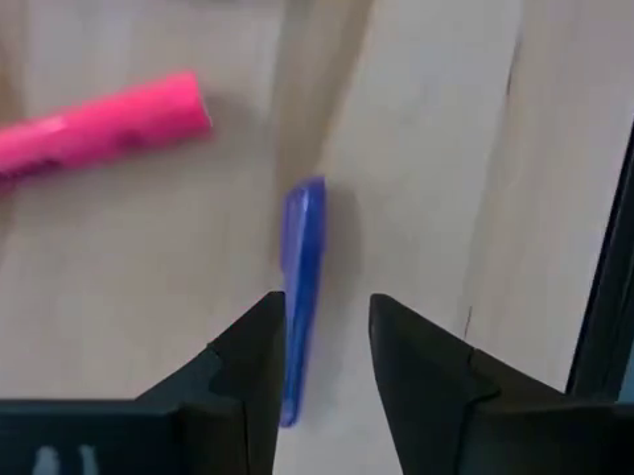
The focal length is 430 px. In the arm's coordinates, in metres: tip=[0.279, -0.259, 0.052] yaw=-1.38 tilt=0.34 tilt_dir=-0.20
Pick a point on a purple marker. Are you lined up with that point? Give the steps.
Purple marker: at (300, 297)
Spot straight below the gripper: (313, 295)
Error right in the picture ~ -0.004 m
Error up in the picture ~ 0.000 m
Picture right, in the arm's axes = (cos(yaw), sin(yaw)) = (cos(-1.38), sin(-1.38)) = (0.190, -0.982)
Picture up, in the arm's axes = (-sin(yaw), cos(yaw)) = (0.982, 0.190)
Move = error right * picture right + error up * picture up = -0.004 * (0.190, -0.982) + 0.000 * (0.982, 0.190) = (-0.001, 0.004) m
Goal = tip + move = (0.279, -0.259) + (-0.001, 0.004) = (0.278, -0.255) m
Length of the move = sqrt((-0.001)**2 + 0.004**2) = 0.004 m
Lined up (within 0.02 m)? 0.004 < 0.02, so yes
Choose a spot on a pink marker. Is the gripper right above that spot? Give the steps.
Pink marker: at (29, 153)
Spot straight below the gripper: (313, 295)
Error right in the picture ~ -0.087 m
Error up in the picture ~ 0.046 m
Picture right, in the arm's axes = (cos(yaw), sin(yaw)) = (cos(-1.38), sin(-1.38)) = (0.190, -0.982)
Picture up, in the arm's axes = (-sin(yaw), cos(yaw)) = (0.982, 0.190)
Move = error right * picture right + error up * picture up = -0.087 * (0.190, -0.982) + 0.046 * (0.982, 0.190) = (0.029, 0.094) m
Goal = tip + move = (0.279, -0.259) + (0.029, 0.094) = (0.308, -0.165) m
Length of the move = sqrt(0.029**2 + 0.094**2) = 0.098 m
Lined up (within 0.02 m)? 0.098 >= 0.02, so no
